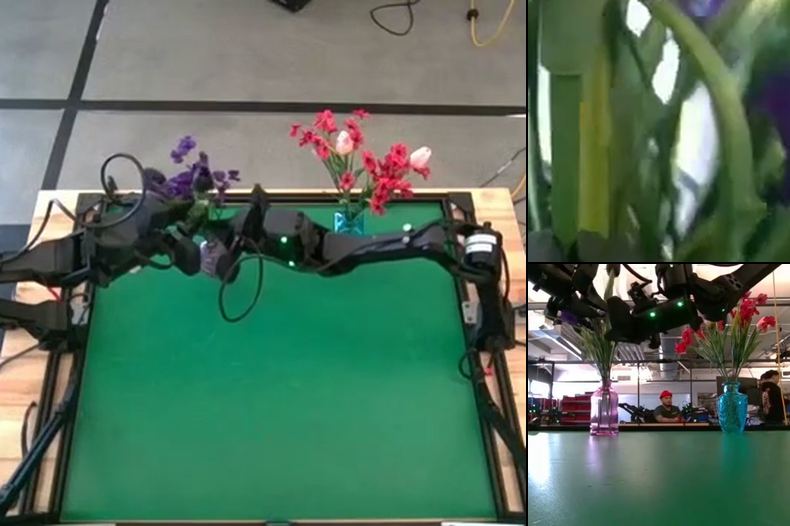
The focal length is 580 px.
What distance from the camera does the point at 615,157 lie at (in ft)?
0.366

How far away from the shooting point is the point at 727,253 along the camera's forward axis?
0.119 meters

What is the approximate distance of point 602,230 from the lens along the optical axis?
0.359 feet

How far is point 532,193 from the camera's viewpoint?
0.110 m

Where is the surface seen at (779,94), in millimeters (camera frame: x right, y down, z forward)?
(22, -7, 119)

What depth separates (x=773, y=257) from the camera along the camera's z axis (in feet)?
0.387

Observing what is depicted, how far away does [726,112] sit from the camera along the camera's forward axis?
0.381 feet

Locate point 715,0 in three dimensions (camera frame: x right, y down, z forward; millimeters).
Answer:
(10, -25, 118)

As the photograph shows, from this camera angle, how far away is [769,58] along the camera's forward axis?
12.1 cm

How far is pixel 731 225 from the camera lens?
0.118 metres

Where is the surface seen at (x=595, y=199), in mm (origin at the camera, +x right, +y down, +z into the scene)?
(-12, 13, 108)

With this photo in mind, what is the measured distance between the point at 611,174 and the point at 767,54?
0.038 meters

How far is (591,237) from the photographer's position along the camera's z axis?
10.0 cm
